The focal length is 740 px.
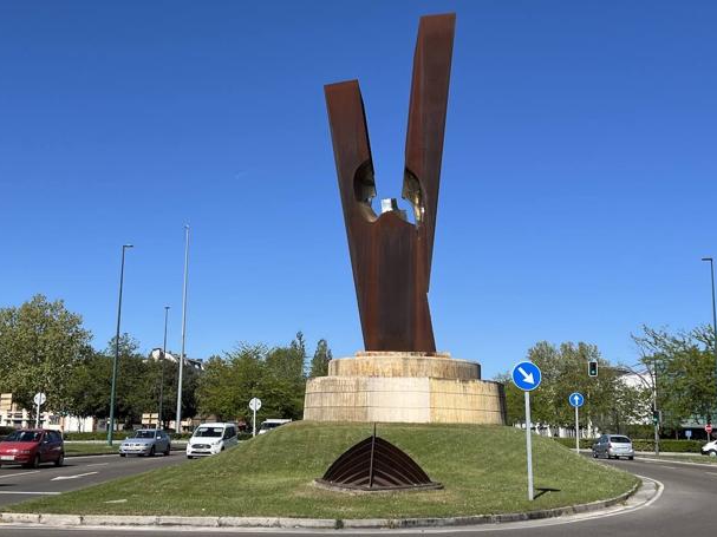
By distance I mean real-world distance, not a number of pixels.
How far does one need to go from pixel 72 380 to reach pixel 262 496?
2340 inches

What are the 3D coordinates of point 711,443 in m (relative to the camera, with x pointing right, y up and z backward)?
(22.57, -11.17, -47.61)

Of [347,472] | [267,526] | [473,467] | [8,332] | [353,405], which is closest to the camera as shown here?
[267,526]

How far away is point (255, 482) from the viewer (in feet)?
56.7

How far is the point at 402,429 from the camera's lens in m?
22.6

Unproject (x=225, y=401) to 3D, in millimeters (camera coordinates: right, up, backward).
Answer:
(-10677, -10679, -59586)

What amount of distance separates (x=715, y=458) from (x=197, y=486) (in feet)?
113

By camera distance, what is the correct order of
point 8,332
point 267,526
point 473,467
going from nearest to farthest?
1. point 267,526
2. point 473,467
3. point 8,332

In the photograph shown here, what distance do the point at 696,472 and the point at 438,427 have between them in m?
12.4

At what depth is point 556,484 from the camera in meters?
17.5

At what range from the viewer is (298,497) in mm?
14335

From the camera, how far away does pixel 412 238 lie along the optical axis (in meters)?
27.0

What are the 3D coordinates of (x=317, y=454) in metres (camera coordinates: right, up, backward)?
(-1.13, -5.12, -20.45)

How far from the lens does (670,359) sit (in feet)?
183

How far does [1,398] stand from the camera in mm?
38861

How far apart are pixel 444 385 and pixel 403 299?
359cm

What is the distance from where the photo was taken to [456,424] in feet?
79.4

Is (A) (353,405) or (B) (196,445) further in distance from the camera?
(B) (196,445)

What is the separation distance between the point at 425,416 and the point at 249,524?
13.1 metres

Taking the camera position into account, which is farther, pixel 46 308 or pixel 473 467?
pixel 46 308

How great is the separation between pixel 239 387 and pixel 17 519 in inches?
1861

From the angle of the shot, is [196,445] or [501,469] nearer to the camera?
[501,469]

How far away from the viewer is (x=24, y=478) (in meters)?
22.5
